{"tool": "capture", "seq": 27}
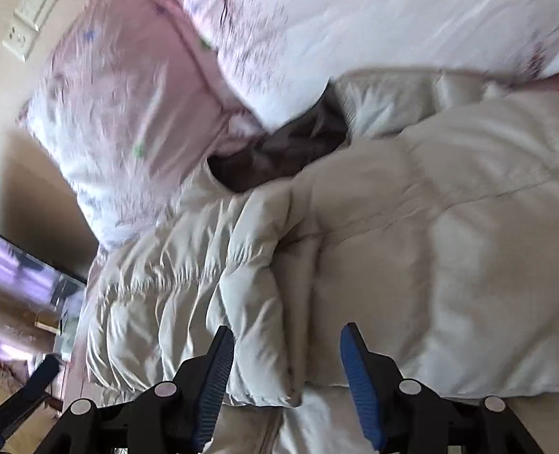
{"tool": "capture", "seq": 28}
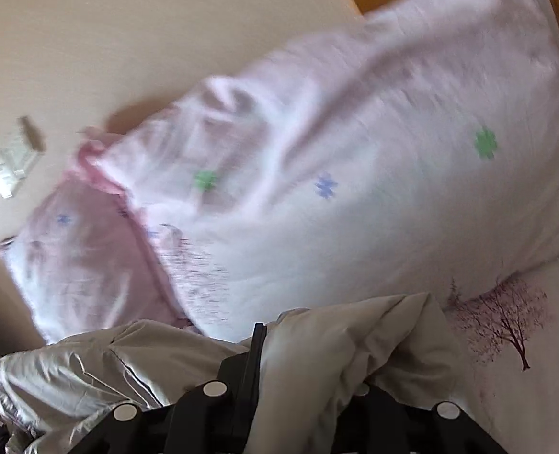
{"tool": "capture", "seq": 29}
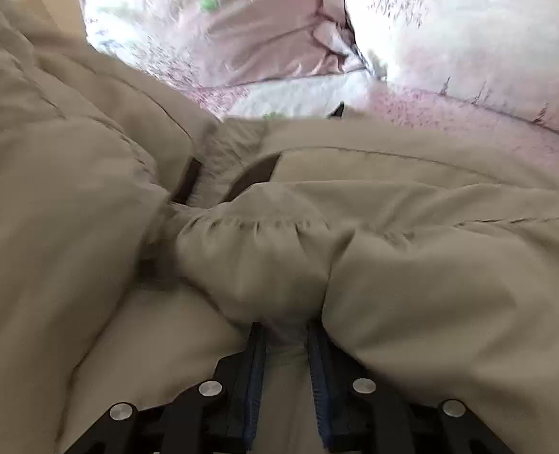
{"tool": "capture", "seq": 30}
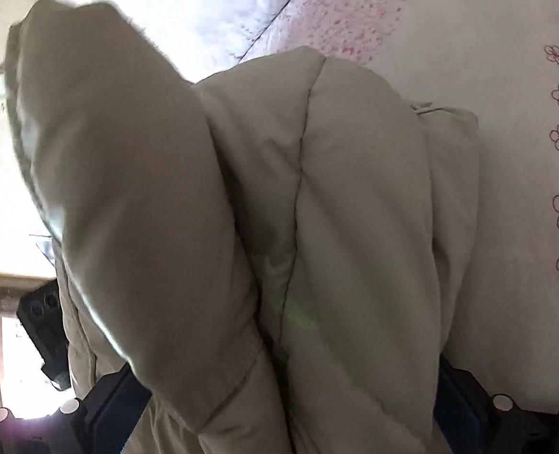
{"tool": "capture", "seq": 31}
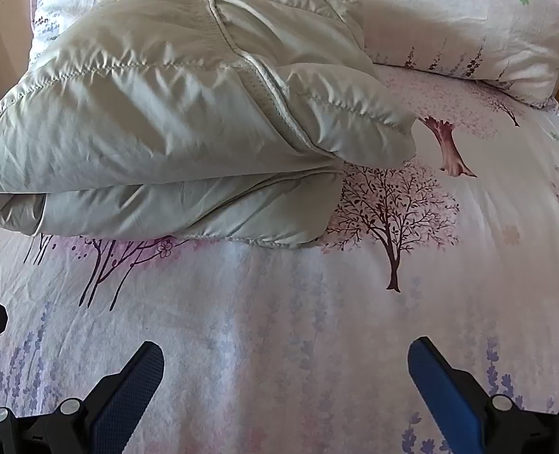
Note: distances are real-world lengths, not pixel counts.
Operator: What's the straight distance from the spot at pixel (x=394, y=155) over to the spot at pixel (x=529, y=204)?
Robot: 20.2 centimetres.
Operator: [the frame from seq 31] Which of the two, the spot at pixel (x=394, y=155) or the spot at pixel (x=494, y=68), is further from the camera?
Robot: The spot at pixel (x=494, y=68).
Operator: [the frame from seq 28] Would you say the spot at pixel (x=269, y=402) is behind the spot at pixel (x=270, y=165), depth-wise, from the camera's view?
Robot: Nope.
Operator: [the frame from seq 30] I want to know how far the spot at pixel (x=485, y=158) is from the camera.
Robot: 9.3 centimetres.
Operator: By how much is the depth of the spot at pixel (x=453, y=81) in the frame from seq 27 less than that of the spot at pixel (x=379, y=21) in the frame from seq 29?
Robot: 7.9 centimetres.
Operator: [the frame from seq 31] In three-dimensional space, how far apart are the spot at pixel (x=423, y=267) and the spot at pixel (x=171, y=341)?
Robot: 16.0 centimetres.
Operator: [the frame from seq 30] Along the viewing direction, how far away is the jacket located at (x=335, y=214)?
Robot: 7.4 centimetres.
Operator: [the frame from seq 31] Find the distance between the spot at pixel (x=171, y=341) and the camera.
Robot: 14.7 centimetres.
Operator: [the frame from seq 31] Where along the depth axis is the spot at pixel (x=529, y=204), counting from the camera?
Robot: 20.9 centimetres.
